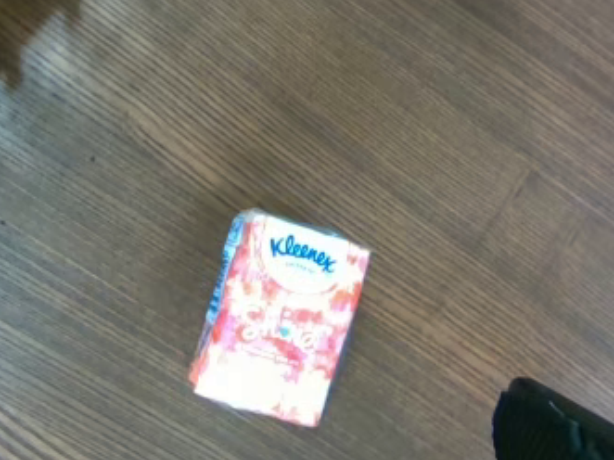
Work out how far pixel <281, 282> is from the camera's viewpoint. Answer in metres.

0.238 m

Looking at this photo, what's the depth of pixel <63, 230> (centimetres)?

23.9 cm

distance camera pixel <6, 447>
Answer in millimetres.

233 mm

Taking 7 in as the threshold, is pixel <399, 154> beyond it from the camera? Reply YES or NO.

YES

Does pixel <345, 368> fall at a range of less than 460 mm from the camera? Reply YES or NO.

YES

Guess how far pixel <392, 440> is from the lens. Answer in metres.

0.285 m

